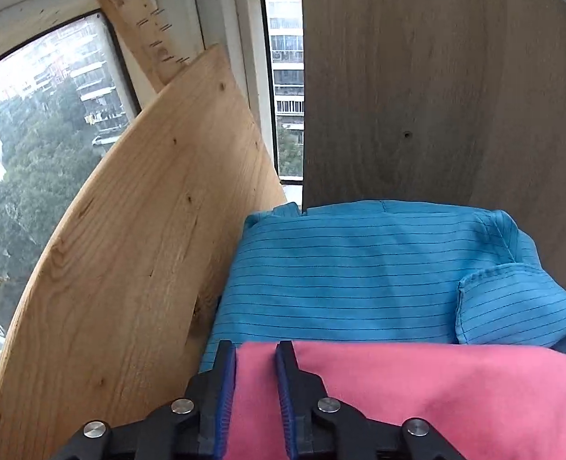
Question: What's the depth to point 297,252?
Options: 16.4 cm | 26.3 cm
Answer: 16.4 cm

Question: If you stretched a string from point 142,285 straight to point 297,252, how long would it be?
Options: 8.6 cm | 4.5 cm
Answer: 8.6 cm

Question: What's the depth of point 476,373 in this frame?
Options: 9.0 cm | 18.3 cm
Answer: 9.0 cm

Question: Which is farther from the spot the photo was taken from, point 467,133 or point 142,285?
Options: point 467,133 | point 142,285
Answer: point 467,133

